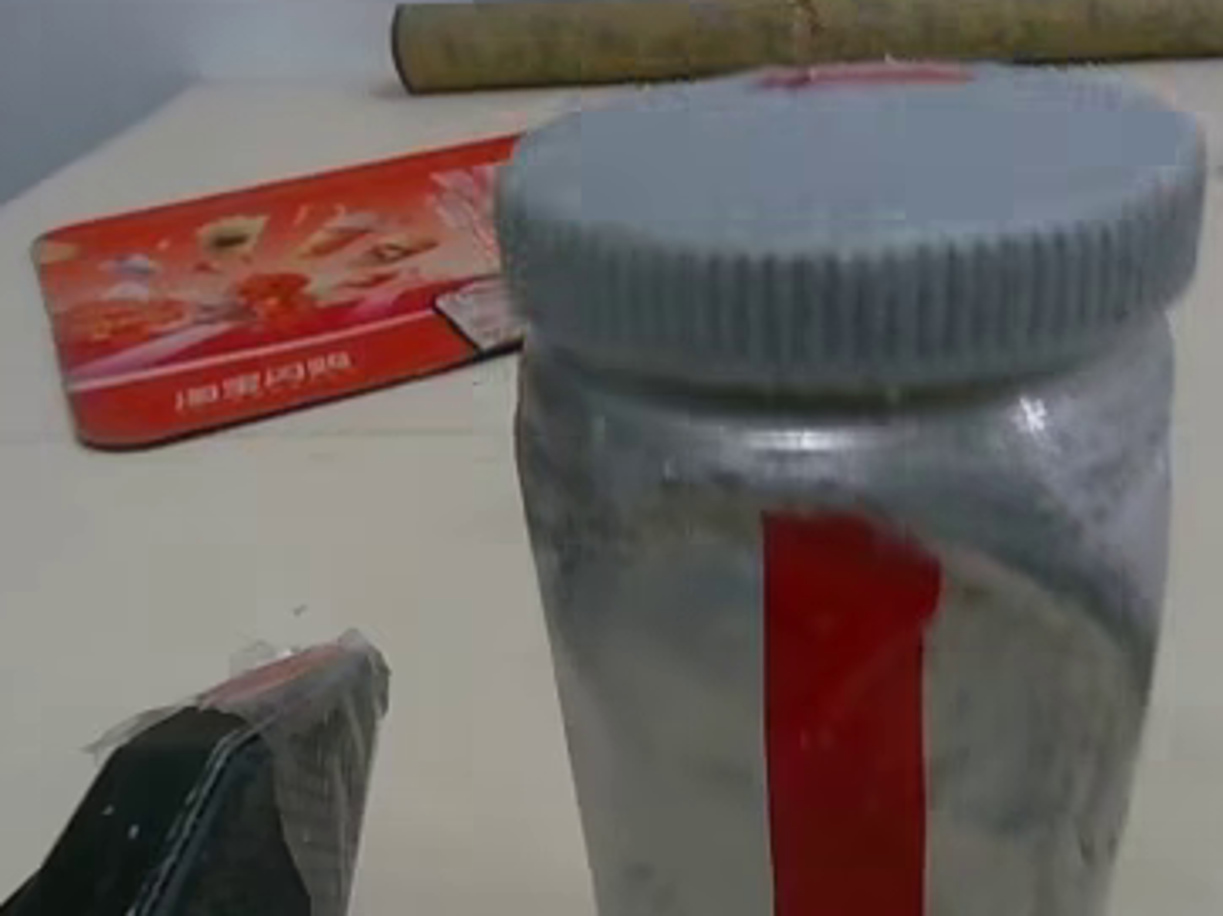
Question: Tell me how long the lid @ (x=873, y=224) is, end to end.
[A] 0.040 m [B] 0.021 m [C] 0.076 m [D] 0.144 m
Answer: [A]

Question: What's the minimum gripper opening that fits around the lid @ (x=873, y=224)?
Answer: 0.018 m.

Question: Find the distance between the lid @ (x=873, y=224) and the camera.
[A] 0.074 m [B] 0.155 m
Answer: [A]

